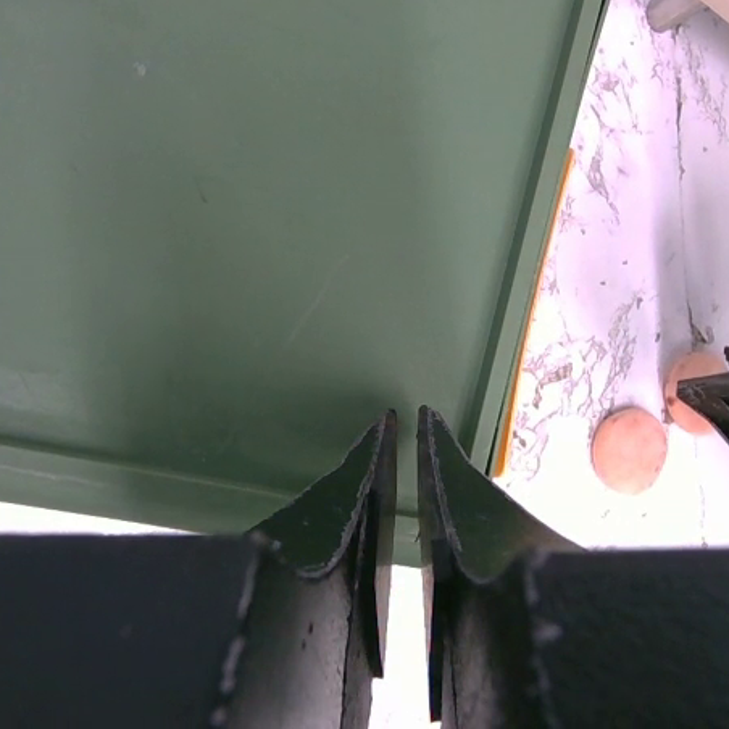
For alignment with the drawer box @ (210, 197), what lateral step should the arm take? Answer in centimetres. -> Maybe 4.1 cm left.
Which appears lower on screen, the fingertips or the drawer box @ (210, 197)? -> In the frame, the fingertips appear lower than the drawer box @ (210, 197).
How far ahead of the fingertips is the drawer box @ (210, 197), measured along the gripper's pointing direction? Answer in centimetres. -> Roughly 3.0 cm.
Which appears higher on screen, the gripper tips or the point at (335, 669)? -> In the photo, the gripper tips appear higher than the point at (335, 669).
